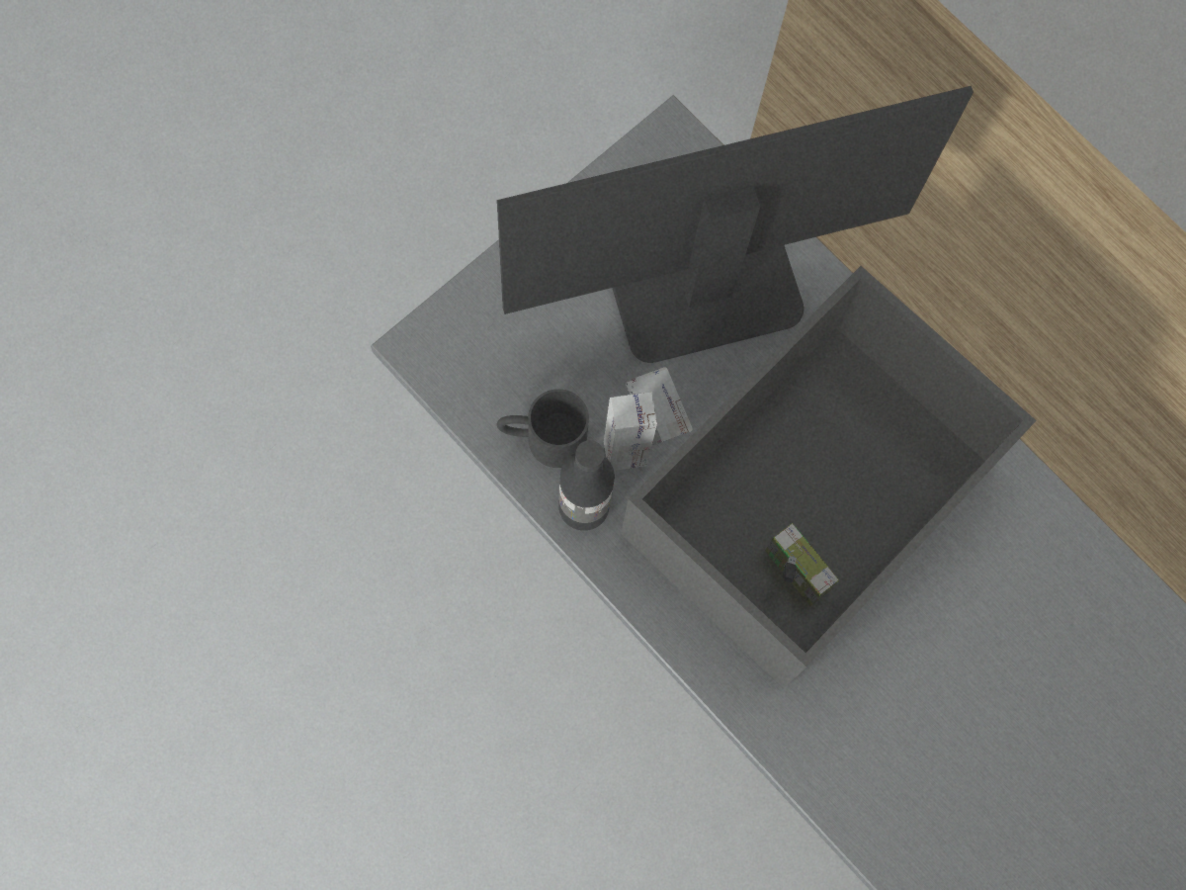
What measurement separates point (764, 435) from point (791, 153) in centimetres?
39.5

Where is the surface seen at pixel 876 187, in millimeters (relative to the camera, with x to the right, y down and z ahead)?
(321, -292, 1904)

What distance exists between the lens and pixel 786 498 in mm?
1990

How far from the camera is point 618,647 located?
2556 mm

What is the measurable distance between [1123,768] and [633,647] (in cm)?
84.1

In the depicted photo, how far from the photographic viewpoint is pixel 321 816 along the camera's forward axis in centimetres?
247.4

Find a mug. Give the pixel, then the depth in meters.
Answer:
(551, 426), 2.004 meters

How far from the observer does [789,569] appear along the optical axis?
1879 millimetres

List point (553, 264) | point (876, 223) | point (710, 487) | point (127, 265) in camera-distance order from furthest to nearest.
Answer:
1. point (127, 265)
2. point (876, 223)
3. point (710, 487)
4. point (553, 264)

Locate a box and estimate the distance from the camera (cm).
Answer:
(630,430), 183.7 cm

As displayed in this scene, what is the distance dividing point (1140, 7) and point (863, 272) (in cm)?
130.3

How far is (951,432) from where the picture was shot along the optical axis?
2019 mm

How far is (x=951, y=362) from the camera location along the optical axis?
1878 mm

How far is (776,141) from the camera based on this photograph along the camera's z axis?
67.09 inches

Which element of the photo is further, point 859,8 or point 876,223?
point 876,223

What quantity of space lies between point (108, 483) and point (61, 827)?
52.1cm

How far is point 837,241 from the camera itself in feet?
8.583

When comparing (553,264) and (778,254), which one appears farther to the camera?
(778,254)

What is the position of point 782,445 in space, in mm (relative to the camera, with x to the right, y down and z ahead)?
(226, 1, 2008)
